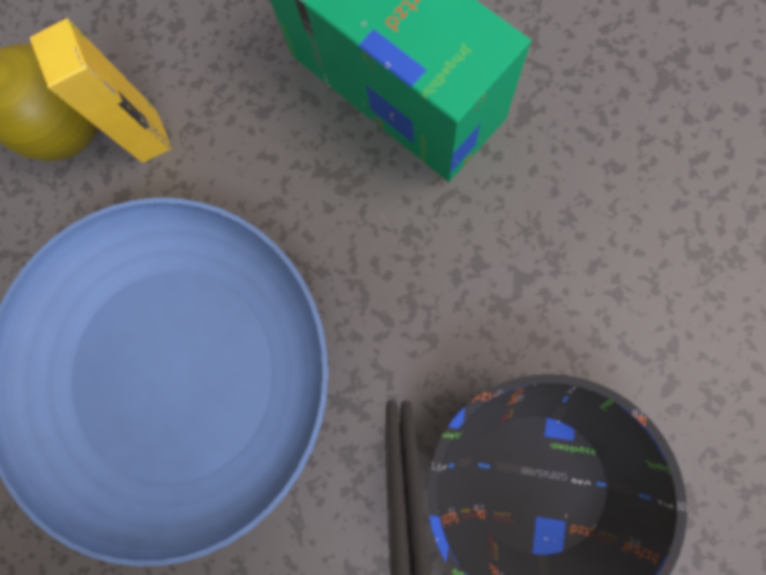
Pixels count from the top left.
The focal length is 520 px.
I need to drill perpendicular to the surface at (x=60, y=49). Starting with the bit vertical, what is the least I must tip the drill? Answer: 0°
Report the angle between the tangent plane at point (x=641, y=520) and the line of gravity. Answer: 27°
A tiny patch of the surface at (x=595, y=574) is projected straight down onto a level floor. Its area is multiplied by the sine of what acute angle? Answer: 28°
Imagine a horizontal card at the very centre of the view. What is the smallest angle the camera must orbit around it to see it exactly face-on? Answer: 11°
